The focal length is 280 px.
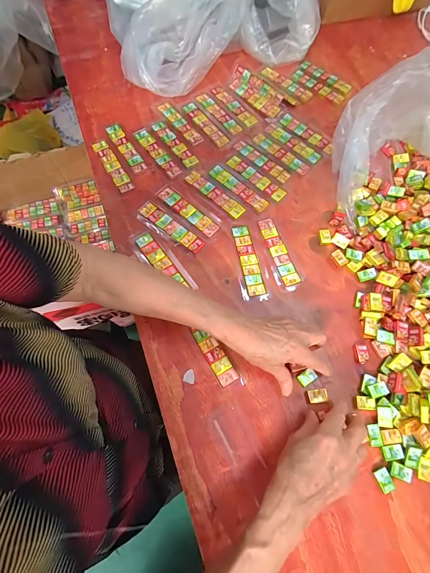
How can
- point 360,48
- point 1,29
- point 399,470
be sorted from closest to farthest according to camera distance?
point 399,470, point 360,48, point 1,29

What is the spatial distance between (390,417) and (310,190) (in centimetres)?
37.1

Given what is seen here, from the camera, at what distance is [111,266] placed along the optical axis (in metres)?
0.323

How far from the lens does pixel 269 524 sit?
0.267 m

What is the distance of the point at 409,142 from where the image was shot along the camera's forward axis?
54.0 cm

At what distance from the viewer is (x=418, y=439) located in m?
0.357

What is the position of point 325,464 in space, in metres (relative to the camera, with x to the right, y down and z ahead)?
(0.113, 0.182, 0.290)

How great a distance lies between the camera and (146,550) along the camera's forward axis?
813 mm

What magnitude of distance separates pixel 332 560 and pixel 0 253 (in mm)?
468

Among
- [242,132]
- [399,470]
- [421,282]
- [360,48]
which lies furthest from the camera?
[360,48]

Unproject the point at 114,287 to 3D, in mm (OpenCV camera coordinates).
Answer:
(-116, 1, 329)

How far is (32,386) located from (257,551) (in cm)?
25.3

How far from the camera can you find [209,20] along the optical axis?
52.0 centimetres

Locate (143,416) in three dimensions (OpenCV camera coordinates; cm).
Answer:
(-10.9, 19.7, 43.2)

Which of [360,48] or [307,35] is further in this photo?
[360,48]

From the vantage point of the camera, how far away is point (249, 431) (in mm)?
365

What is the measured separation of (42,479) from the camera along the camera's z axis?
0.252 m

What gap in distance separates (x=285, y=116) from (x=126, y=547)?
1.184 meters

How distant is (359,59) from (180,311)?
751mm

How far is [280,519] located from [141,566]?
0.806 m

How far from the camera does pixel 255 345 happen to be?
342 mm

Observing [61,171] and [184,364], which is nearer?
[184,364]

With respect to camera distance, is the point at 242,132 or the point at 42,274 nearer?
the point at 42,274
